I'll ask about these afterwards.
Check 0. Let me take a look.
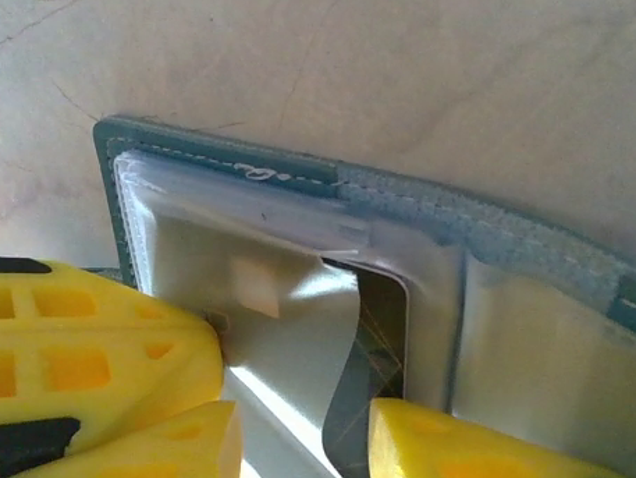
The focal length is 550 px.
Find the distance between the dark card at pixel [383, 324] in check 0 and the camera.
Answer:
0.085m
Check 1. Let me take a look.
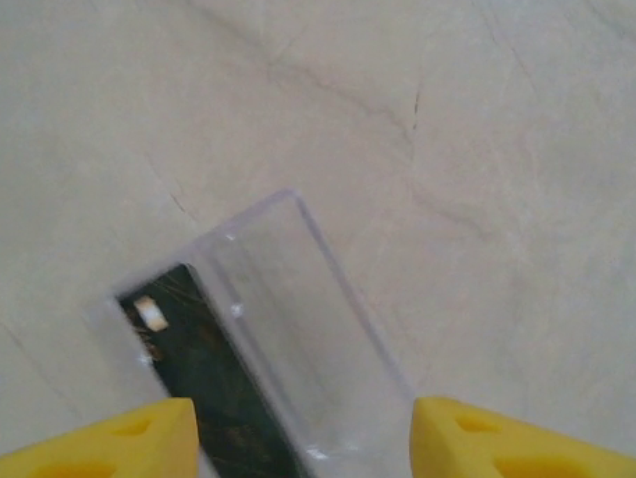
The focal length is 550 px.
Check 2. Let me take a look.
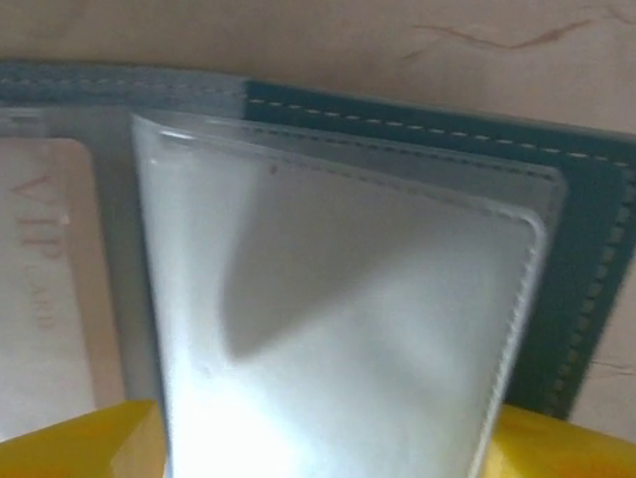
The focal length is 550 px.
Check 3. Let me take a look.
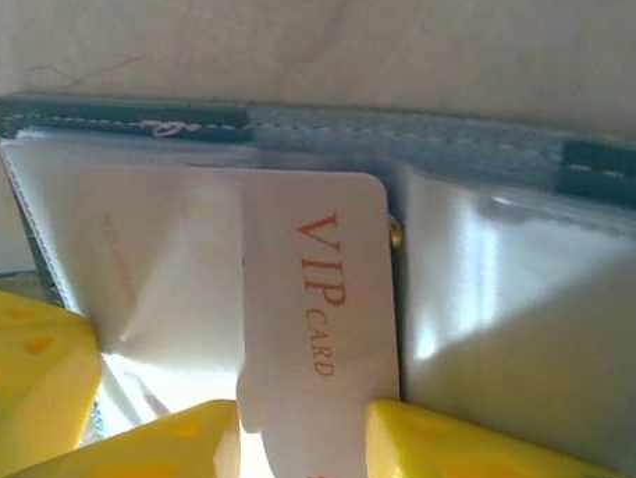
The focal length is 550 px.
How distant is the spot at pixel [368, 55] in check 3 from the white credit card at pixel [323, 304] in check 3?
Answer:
0.037m
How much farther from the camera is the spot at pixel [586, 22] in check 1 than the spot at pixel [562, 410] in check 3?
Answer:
0.197m
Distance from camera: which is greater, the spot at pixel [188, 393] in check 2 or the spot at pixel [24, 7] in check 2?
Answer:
The spot at pixel [188, 393] in check 2
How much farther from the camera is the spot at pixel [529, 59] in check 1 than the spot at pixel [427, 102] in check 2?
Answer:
0.169m
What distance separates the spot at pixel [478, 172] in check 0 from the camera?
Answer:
0.074m
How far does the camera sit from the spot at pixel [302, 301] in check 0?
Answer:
0.093m
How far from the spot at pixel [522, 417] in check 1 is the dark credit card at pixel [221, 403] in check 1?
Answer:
0.146m
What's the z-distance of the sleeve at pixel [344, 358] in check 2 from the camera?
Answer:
0.085m
